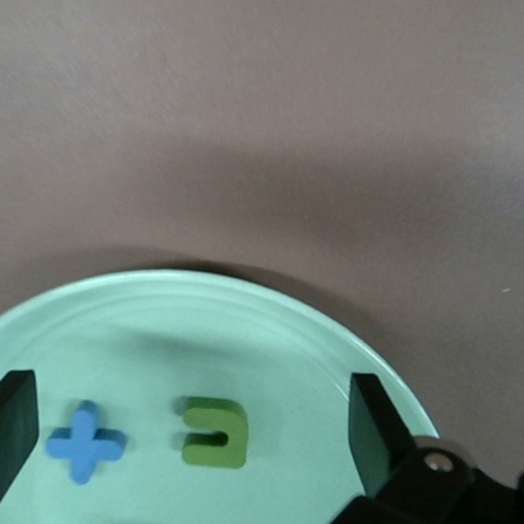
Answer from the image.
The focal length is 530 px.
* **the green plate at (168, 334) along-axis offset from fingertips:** 3 centimeters
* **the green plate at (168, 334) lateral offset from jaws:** left 1 centimeter
